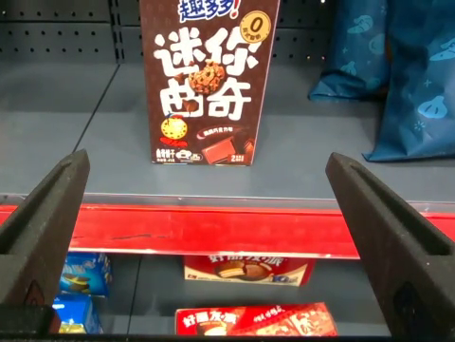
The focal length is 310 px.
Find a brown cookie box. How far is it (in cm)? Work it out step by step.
Location: (207, 81)
Edge pixels: (146, 82), (265, 82)
Span in the image = 265 − 146 = 119 px
Actual span ≈ 9.6 cm
Distance = focal length × actual span ÷ span in the image = 310 × 9.6 ÷ 119 = 25.0 cm
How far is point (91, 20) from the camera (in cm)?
44.6
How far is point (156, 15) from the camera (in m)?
0.21
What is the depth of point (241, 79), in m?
0.25
